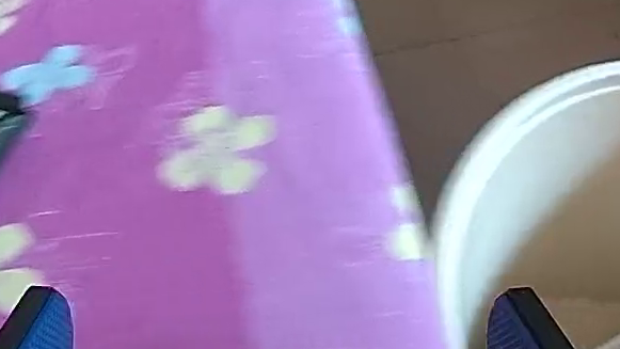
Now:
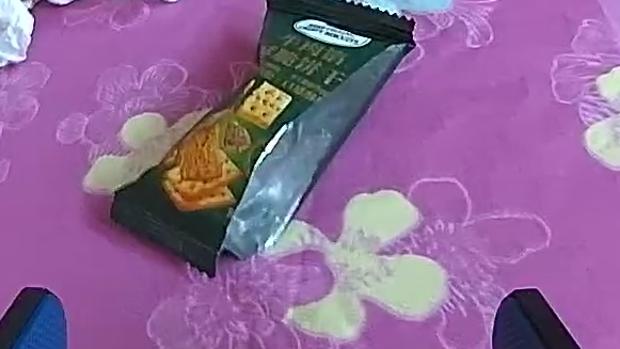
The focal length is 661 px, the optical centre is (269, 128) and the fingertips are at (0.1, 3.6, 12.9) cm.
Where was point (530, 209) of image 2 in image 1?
[111, 228]
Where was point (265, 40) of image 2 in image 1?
out of view
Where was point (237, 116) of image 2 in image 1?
out of view
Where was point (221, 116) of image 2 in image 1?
out of view
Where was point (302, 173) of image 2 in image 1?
out of view
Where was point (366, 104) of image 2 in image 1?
out of view
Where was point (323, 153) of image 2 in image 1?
out of view
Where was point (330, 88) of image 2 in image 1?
out of view
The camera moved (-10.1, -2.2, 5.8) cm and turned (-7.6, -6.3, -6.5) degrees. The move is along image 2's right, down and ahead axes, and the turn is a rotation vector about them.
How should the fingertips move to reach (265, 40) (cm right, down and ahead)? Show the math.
Match in image 1: out of view, so can't triangulate
Depth: about 18.9 cm
Right of the camera = (x - centre x) * depth / focal length = (265 - 269) * 18.9 / 661 = -0.1 cm
Down from the camera = (y - centre y) * depth / focal length = (40 - 128) * 18.9 / 661 = -2.5 cm
From the fingertips = (right, down, depth) - fingertips = (-0.1, -2.5, 18.9) - (0.1, 3.6, 12.9) = (-0.2, -6.1, 6.0) cm
Between the fingers? no
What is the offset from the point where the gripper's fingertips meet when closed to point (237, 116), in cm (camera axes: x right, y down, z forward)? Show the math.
Match in image 1: out of view, so can't triangulate
Depth: about 16.6 cm
Right of the camera = (x - centre x) * depth / focal length = (237 - 269) * 16.6 / 661 = -0.8 cm
Down from the camera = (y - centre y) * depth / focal length = (116 - 128) * 16.6 / 661 = -0.3 cm
From the fingertips = (right, down, depth) - fingertips = (-0.8, -0.3, 16.6) - (0.1, 3.6, 12.9) = (-0.9, -3.9, 3.7) cm
Between the fingers? no
